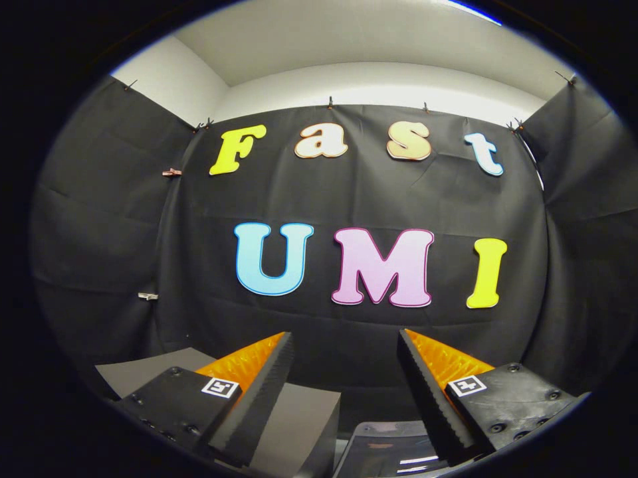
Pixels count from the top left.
How far is the white wall near <375, 83> from where the picture was taken, in inches? approx. 35.1 in
Can you tell how far point <441, 185> is from the camera, in inches? approx. 28.6 in
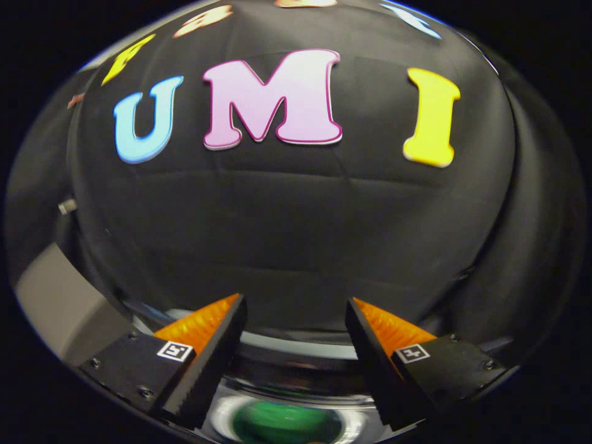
How far is the black cloth wall near <294, 234> from where the picture was taken, in inches? approx. 23.1 in
Can you tell how far point <394, 174> is from the camera, in inches? approx. 19.1 in
